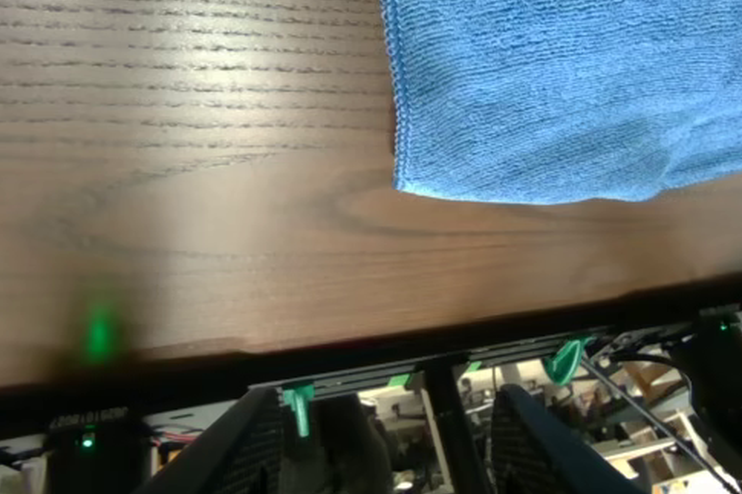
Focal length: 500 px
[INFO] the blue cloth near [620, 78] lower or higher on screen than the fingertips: Higher
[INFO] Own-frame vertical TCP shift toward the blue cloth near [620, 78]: Up
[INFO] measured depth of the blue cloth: 19.5 centimeters
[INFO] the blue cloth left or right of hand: Right
